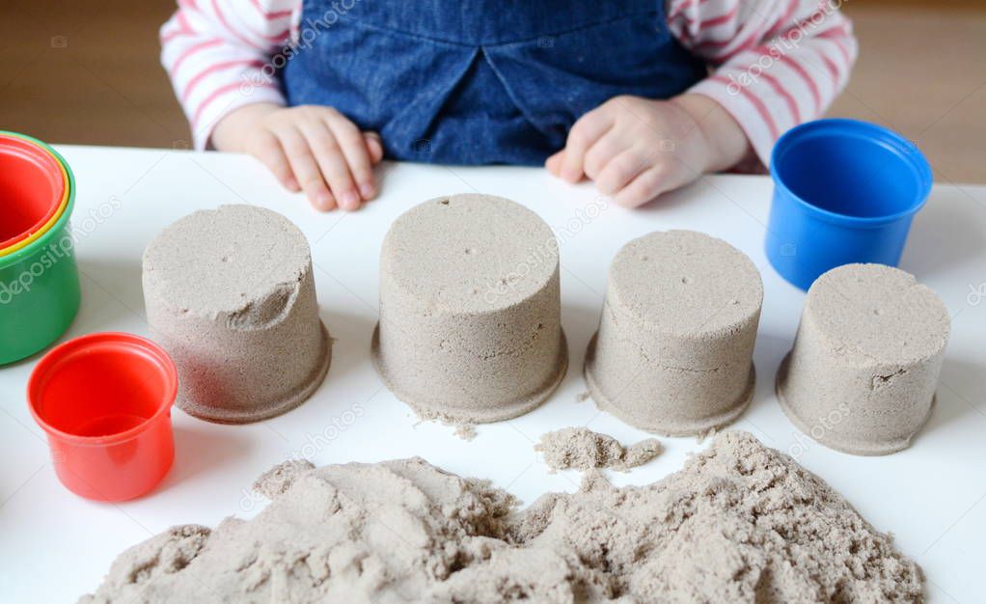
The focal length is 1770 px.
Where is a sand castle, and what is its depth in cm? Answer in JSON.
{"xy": [471, 311], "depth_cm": 86.4}
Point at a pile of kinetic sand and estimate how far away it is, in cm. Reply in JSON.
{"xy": [537, 544], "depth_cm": 82.5}
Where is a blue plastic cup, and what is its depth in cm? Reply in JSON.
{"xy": [841, 196], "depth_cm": 99.3}
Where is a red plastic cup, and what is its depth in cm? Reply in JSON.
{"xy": [106, 414], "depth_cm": 88.8}
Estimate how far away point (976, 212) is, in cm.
101.1
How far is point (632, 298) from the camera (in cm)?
87.7
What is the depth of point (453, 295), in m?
0.870
